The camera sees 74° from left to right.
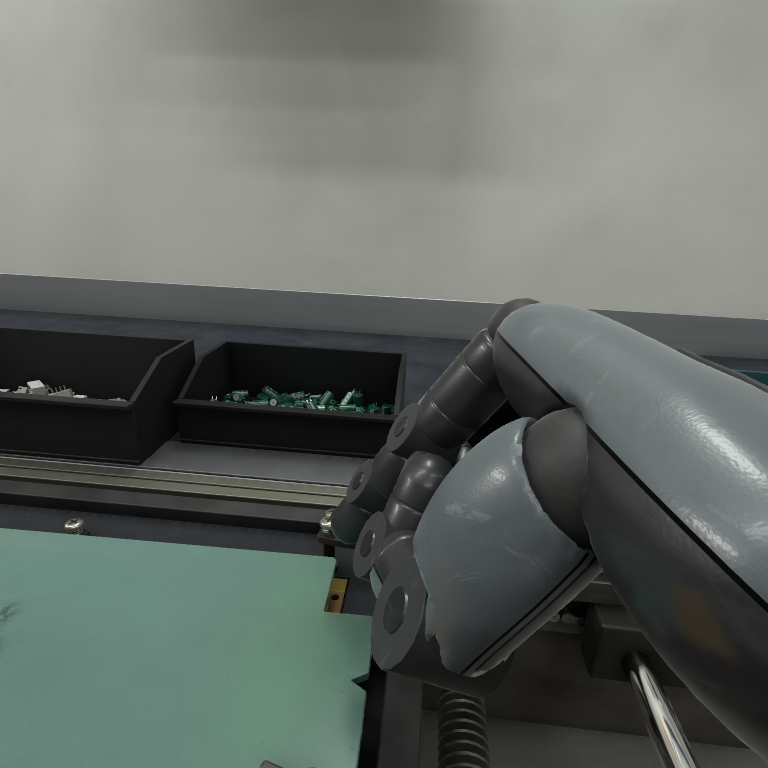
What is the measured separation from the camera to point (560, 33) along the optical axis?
0.549m

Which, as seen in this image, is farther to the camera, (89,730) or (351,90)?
(351,90)

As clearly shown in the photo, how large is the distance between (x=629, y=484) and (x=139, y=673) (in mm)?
152

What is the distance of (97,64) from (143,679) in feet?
2.306

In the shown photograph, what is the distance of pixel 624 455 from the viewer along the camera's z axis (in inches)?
2.77

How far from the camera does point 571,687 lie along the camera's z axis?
28.1 centimetres

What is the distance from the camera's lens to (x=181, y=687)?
147mm

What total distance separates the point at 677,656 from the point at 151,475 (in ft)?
0.873

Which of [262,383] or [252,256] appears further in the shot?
[252,256]

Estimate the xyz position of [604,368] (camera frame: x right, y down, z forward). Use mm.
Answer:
(37, -3, 86)

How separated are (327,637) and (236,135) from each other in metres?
0.610

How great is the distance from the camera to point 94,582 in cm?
18.4

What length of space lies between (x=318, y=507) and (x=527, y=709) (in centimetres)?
17.2

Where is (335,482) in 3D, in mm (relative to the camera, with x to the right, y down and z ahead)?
(-26, 52, 271)

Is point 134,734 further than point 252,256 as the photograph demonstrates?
No

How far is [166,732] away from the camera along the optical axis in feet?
0.441

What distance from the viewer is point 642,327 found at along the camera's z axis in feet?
1.791

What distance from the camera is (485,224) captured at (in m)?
0.621

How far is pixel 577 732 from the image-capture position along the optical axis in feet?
0.948

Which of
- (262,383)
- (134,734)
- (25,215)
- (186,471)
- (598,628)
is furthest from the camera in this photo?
(25,215)

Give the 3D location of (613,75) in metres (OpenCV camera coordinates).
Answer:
(0.251, -0.337, 0.557)

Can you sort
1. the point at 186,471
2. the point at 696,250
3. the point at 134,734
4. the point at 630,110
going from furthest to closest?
1. the point at 696,250
2. the point at 630,110
3. the point at 186,471
4. the point at 134,734

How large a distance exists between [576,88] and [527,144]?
0.074 meters
